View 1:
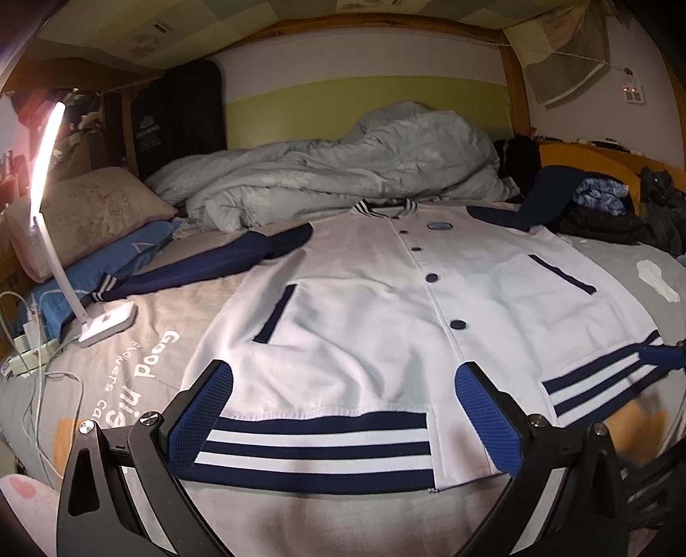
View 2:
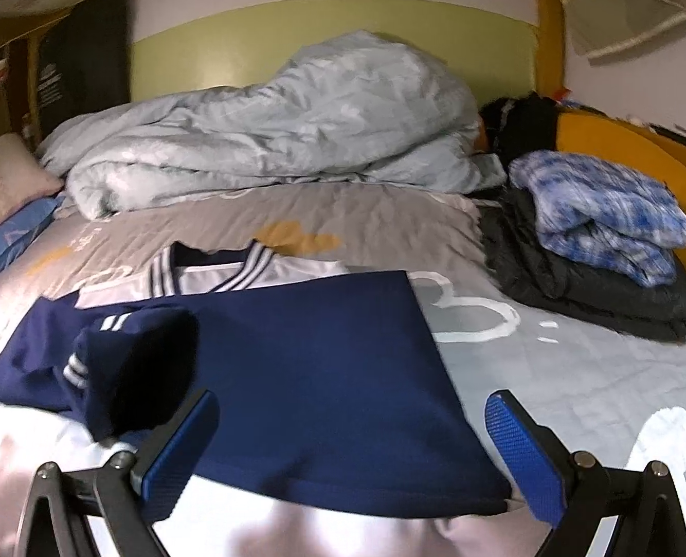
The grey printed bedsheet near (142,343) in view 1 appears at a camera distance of 29 cm.
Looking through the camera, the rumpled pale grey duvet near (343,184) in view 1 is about 74 cm away.
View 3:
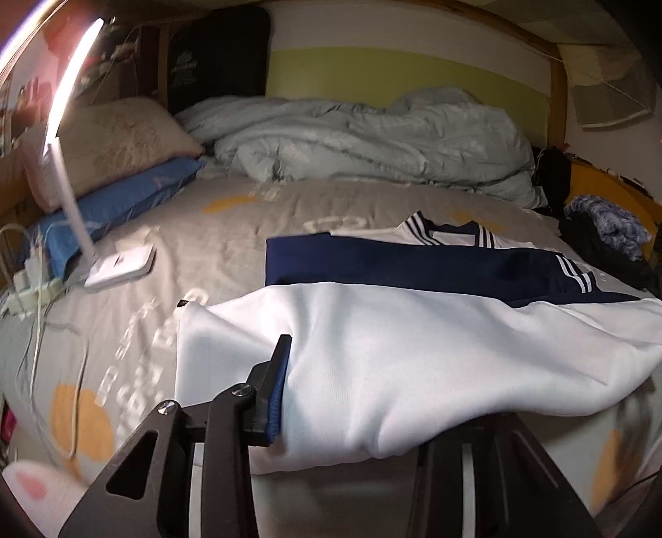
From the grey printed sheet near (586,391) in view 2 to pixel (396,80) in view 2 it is 60 cm.
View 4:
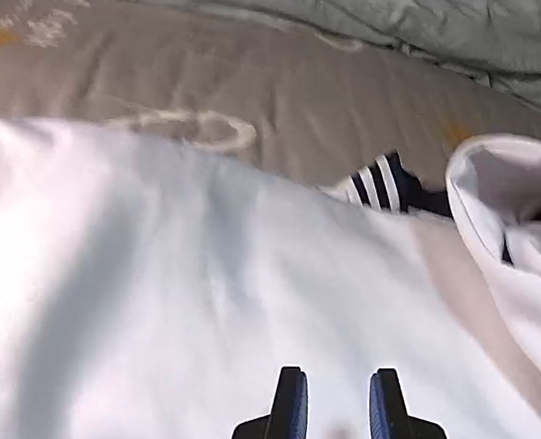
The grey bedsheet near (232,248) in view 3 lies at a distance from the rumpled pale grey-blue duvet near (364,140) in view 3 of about 51 cm.
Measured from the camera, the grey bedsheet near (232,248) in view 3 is 37 cm away.
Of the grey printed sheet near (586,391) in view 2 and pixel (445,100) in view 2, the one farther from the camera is pixel (445,100) in view 2.
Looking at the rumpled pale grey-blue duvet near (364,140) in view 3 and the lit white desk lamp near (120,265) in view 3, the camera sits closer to the lit white desk lamp.
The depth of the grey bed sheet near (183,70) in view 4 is 45 cm.
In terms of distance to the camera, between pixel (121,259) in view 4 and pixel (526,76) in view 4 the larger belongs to pixel (526,76) in view 4.
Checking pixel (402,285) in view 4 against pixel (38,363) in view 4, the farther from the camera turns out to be pixel (402,285) in view 4.
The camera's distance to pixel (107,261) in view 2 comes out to 46 cm.
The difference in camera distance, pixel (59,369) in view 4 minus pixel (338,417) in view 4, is -3 cm.
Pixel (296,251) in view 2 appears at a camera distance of 42 cm.
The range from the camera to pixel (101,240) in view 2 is 52 cm.
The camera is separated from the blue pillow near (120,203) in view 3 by 47 cm.
